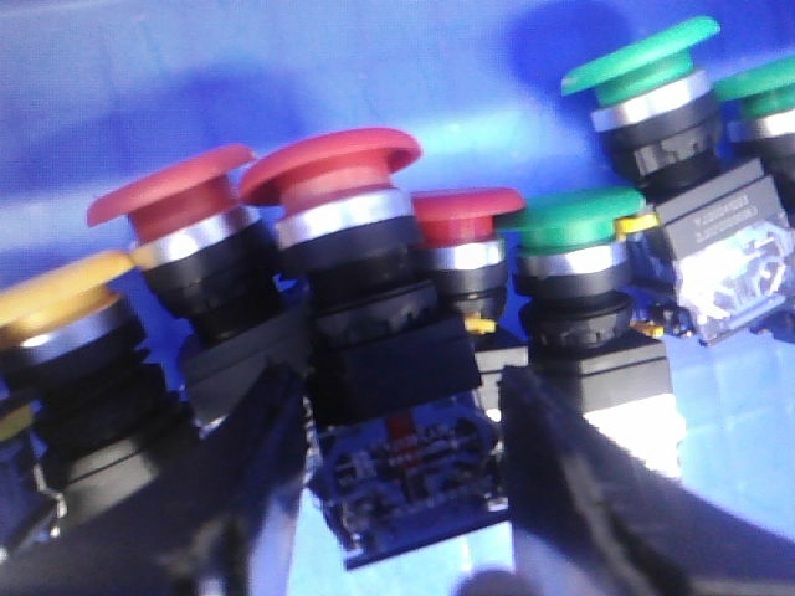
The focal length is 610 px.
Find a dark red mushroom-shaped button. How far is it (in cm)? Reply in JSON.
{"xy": [191, 191], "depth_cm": 12.8}
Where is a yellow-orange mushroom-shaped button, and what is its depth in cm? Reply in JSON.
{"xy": [56, 298], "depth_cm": 12.2}
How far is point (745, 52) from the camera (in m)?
0.190
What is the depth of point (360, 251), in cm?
11.9
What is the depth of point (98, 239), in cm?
15.5
